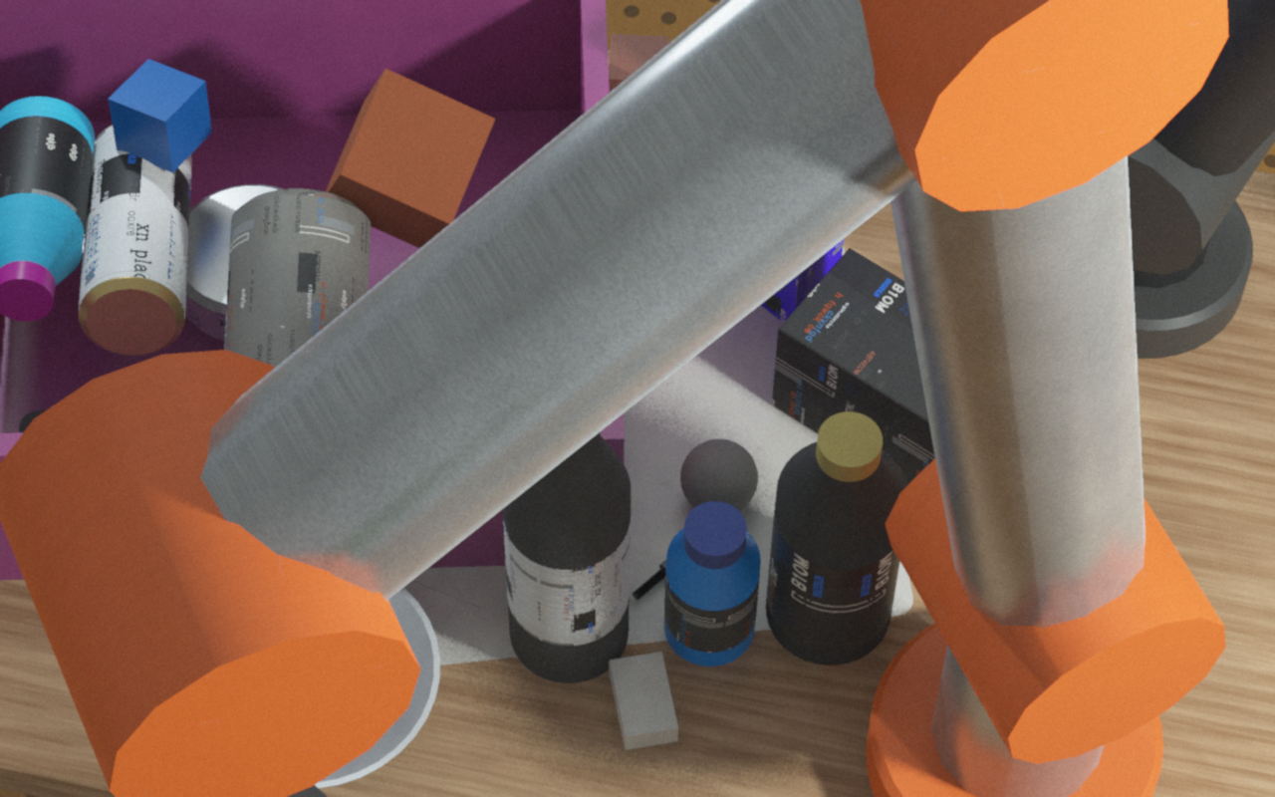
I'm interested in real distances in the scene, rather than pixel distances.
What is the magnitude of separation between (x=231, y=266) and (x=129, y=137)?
9.6 centimetres

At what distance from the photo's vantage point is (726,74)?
97.3 cm

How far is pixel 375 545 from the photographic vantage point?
101.6 centimetres

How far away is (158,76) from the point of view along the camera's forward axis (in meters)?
1.64

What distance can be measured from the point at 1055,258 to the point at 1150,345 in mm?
607

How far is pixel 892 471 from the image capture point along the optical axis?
1.50m

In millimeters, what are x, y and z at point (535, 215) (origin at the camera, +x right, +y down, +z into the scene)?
(-32, -57, 991)

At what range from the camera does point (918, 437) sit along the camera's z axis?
1593 mm

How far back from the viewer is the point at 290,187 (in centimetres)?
173.5

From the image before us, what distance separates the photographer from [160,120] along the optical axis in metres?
1.62

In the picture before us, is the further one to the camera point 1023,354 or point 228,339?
point 228,339

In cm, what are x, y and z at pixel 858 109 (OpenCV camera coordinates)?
(6.7, -8.8, 96.4)

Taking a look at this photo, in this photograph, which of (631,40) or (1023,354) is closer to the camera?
(1023,354)

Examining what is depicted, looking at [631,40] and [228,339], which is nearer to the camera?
[228,339]

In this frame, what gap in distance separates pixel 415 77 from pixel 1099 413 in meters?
0.64

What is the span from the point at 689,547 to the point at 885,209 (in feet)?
1.00

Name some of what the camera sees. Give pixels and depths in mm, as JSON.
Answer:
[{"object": "cube", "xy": [160, 115], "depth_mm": 1622}, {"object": "bottle", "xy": [41, 201], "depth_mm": 1600}]

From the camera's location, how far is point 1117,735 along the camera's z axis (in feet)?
4.66
